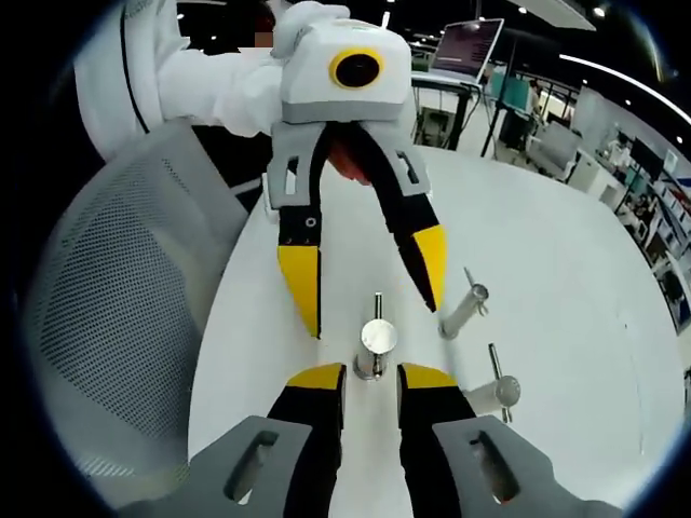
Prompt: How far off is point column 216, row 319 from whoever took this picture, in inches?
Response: 7.0 inches

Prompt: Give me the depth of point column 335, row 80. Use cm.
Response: 9.0 centimetres

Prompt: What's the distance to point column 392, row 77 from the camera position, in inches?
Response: 3.6 inches

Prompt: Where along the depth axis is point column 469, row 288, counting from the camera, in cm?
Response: 21.6 centimetres

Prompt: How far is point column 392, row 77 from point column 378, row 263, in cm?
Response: 17.1 centimetres

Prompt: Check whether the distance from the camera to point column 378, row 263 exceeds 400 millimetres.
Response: no

